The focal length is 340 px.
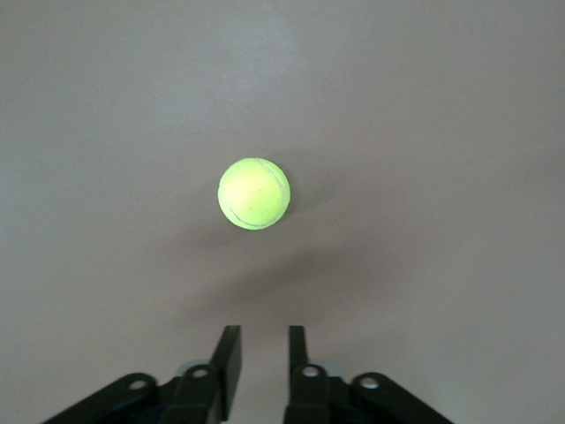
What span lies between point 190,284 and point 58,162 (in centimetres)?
17.7

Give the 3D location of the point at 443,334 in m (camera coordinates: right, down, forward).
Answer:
(0.183, 0.137, 0.393)

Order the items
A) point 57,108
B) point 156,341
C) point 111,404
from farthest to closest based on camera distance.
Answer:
point 156,341, point 57,108, point 111,404

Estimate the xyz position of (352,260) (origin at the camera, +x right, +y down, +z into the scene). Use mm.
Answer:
(72, 47, 367)

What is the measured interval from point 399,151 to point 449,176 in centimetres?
6.0

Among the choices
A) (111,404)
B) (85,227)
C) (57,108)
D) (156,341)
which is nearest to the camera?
(111,404)

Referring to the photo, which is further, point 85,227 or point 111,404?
point 85,227

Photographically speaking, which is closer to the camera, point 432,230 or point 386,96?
point 386,96

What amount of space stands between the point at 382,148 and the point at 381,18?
120 millimetres

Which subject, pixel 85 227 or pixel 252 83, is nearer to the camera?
pixel 252 83

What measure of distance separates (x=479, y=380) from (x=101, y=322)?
44.5cm

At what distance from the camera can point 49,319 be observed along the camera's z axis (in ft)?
1.201

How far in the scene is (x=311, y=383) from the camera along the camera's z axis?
111mm

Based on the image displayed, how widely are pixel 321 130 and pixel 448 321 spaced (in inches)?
10.25

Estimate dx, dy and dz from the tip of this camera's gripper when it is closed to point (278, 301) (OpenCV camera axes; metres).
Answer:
(0.003, 0.031, 0.210)

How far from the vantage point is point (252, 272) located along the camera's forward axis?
1.197 ft

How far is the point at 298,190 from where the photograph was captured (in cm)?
34.8

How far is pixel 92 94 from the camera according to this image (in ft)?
1.043

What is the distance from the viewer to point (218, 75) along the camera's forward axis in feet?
1.048

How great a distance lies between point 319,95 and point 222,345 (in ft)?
0.848

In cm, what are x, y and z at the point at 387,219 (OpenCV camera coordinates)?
(10.7, 0.4, 35.8)

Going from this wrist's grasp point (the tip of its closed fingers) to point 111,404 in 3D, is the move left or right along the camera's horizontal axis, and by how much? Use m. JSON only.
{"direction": "left", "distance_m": 0.041}

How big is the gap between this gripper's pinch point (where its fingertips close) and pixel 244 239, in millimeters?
198

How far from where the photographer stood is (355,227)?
35.9cm

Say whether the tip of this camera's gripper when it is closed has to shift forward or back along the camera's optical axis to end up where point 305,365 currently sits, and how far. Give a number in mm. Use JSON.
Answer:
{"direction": "back", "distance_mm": 41}

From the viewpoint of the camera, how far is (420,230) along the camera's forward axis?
0.363 m

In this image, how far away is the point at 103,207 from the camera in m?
0.342
